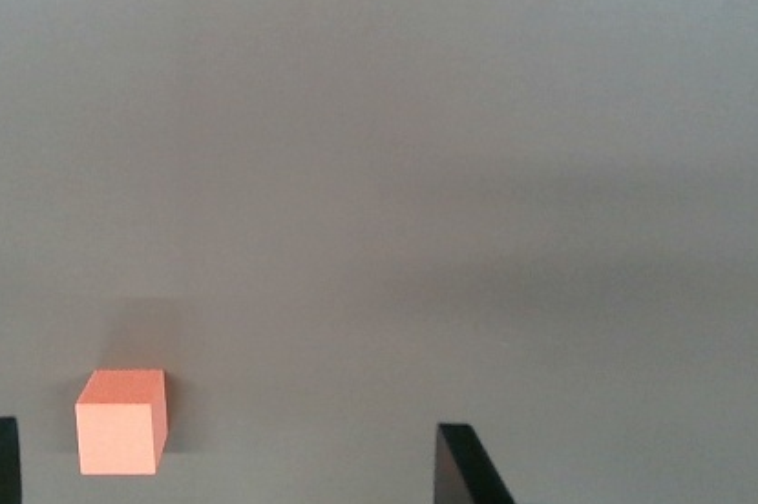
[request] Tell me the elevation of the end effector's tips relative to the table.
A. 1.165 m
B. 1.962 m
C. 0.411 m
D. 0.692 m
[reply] C
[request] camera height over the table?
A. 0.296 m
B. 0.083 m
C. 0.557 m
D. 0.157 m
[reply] C
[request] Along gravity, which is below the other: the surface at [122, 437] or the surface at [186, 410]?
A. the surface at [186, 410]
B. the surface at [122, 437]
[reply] A
